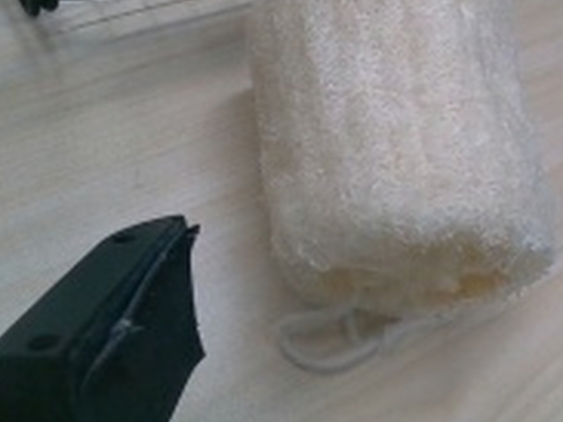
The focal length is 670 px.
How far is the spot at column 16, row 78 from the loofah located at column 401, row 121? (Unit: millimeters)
106 mm
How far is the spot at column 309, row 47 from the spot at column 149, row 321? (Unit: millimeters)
78 mm
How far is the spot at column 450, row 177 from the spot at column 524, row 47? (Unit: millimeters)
136 mm
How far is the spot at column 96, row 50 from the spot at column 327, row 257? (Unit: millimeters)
99 mm
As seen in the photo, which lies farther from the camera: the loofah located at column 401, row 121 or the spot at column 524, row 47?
the spot at column 524, row 47
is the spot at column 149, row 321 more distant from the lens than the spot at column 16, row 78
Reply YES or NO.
NO
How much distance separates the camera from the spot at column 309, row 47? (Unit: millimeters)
142 mm
